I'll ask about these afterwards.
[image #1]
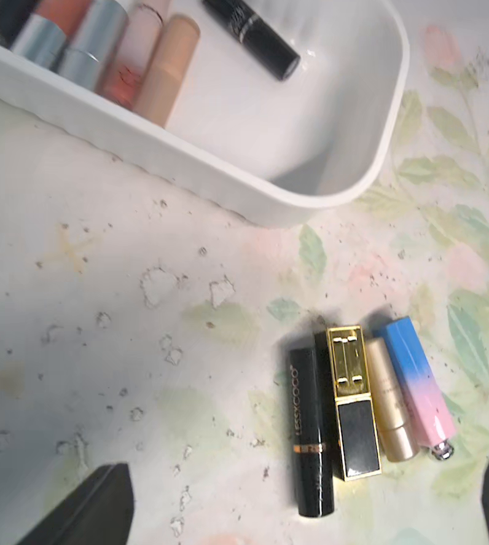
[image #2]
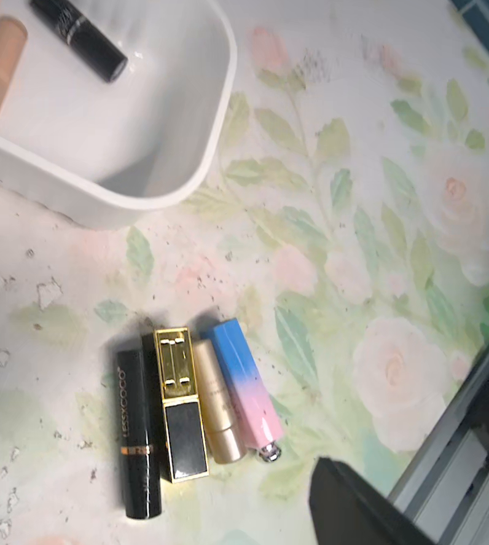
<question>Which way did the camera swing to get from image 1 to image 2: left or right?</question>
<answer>right</answer>
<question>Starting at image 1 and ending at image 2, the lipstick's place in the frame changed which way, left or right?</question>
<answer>left</answer>
